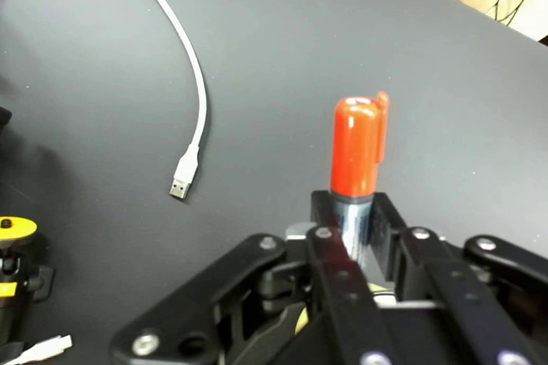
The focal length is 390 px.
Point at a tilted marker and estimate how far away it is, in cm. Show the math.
Position in the image: (357, 147)
Endpoints: (331, 173), (376, 177)
Size in the image = √((376 − 331)² + (177 − 173)²) = 45 px
Physical size ≈ 1.8 cm
Distance from the camera = focal length × physical size ÷ size in the image = 390 × 1.8 ÷ 45 = 15.6 cm
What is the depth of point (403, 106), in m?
0.312
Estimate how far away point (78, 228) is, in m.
0.286
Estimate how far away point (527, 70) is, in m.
0.322
